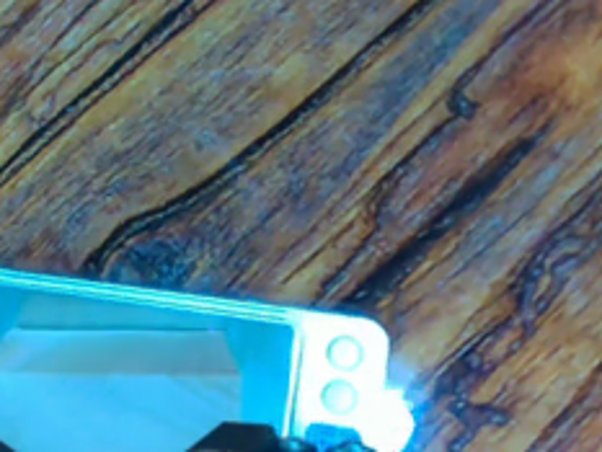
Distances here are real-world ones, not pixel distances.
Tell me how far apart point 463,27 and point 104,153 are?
0.106 metres

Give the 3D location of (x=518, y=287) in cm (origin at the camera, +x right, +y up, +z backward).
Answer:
(6.0, -1.7, -34.2)

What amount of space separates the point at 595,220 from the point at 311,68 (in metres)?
0.089

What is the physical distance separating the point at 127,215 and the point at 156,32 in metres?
0.052

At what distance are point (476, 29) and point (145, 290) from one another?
11.7 centimetres

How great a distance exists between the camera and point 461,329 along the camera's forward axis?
34.2 cm

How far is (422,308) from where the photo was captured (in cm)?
34.0

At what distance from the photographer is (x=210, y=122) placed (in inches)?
12.86

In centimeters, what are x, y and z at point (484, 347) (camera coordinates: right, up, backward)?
(5.0, -3.4, -34.3)

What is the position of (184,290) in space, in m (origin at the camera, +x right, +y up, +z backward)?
(-0.033, -0.018, -0.331)

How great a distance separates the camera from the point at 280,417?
32.7 centimetres

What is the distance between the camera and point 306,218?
33.3cm

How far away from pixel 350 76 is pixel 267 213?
0.045m

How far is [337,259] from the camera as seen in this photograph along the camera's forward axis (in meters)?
0.335

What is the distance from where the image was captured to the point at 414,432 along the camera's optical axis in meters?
0.343

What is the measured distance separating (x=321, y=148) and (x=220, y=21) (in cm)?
4.5

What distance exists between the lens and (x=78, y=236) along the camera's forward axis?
0.326 metres

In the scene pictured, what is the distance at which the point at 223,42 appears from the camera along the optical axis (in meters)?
0.325
